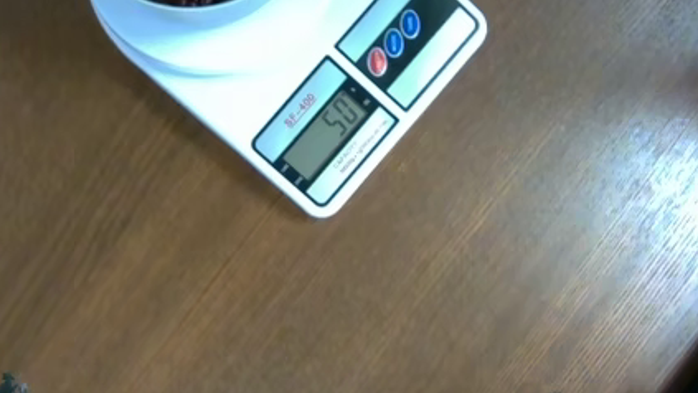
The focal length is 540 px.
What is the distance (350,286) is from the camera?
31.8 centimetres

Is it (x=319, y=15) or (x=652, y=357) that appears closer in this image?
(x=319, y=15)

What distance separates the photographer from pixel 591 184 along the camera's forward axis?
0.339 meters

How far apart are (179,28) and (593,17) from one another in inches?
9.74

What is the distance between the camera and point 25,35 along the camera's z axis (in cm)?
31.6

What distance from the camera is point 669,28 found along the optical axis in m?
0.353

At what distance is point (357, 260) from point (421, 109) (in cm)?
9.5

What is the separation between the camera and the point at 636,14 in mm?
353

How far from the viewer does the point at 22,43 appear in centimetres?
31.5

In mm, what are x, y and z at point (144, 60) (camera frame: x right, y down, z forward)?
(-115, -76, 294)

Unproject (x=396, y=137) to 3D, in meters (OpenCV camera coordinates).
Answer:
(0.026, -0.033, 0.315)

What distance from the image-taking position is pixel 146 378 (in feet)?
0.986

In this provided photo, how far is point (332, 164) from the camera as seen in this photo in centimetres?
30.8

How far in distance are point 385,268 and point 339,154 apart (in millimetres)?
73

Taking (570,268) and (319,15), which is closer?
(319,15)

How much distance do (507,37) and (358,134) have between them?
0.113 metres

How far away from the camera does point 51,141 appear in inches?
12.21

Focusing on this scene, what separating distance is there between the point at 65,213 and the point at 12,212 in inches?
1.30

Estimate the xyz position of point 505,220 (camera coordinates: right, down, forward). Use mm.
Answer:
(92, 15, 331)

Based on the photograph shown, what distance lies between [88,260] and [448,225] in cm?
21.7

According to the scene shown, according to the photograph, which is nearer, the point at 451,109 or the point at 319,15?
the point at 319,15
